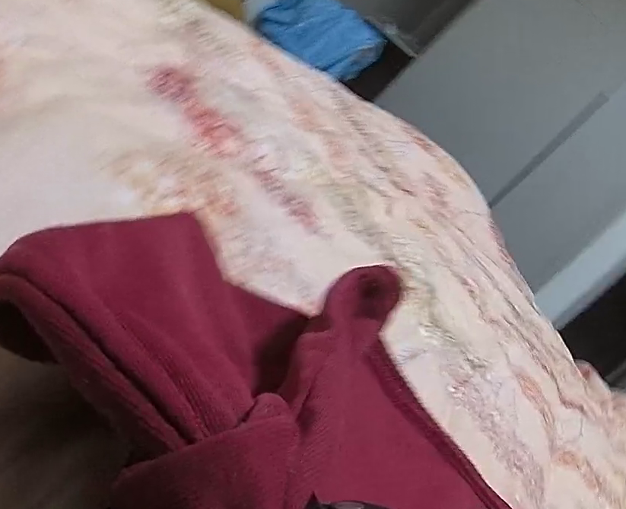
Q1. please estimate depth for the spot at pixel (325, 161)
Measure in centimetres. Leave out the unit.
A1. 68.0

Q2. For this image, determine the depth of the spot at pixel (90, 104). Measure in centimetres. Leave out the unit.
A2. 31.6

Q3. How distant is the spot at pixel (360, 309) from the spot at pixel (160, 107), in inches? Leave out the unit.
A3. 10.0

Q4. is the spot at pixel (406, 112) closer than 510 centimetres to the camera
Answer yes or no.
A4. Yes.

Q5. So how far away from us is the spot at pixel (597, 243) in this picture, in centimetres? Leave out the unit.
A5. 260.9

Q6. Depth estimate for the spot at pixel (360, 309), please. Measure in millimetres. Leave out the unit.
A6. 241

